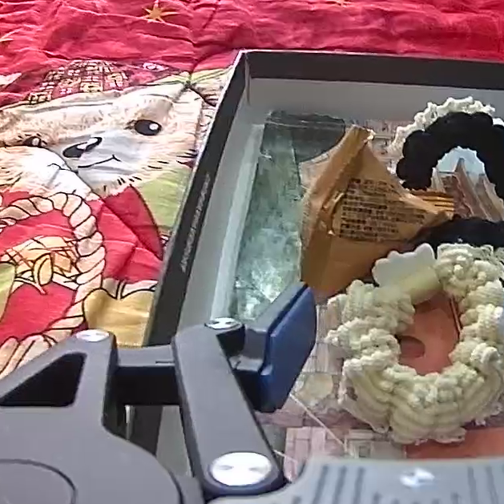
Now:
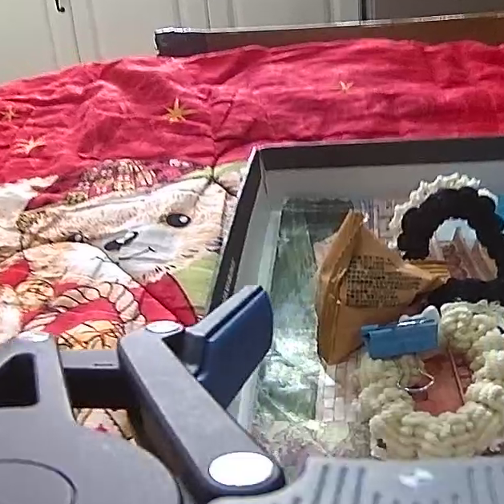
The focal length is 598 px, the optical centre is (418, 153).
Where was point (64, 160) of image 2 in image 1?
[29, 58]
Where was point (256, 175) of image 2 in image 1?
[239, 83]
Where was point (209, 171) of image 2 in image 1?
[186, 76]
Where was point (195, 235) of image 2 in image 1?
[165, 144]
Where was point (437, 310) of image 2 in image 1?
[433, 250]
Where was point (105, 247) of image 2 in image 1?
[64, 154]
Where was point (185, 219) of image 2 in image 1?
[155, 127]
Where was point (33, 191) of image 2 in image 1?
out of view
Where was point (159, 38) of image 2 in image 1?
out of view
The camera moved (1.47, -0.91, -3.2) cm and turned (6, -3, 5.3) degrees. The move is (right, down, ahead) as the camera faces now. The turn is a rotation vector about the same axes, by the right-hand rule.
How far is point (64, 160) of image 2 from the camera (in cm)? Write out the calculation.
In image 1: (29, 58)
Lens distortion: too large to triangulate
Estimated depth ~ 36.5 cm
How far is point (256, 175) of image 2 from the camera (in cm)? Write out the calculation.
In image 1: (239, 83)
Lens distortion: too large to triangulate
Estimated depth ~ 30.0 cm
